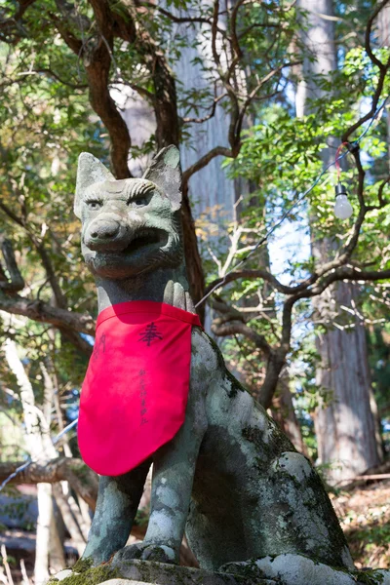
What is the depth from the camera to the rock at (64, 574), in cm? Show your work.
Edge pixels: (52, 579), (73, 571)
Physical span across the view ≈ 8.2 cm
Span in pixels = √((73 - 52)² + (579 - 571)²) = 22 px
Focal length ≈ 810 px
Distance from the camera = focal length · physical span / span in pixels = 810 · 8.2 / 22 = 301.9 cm
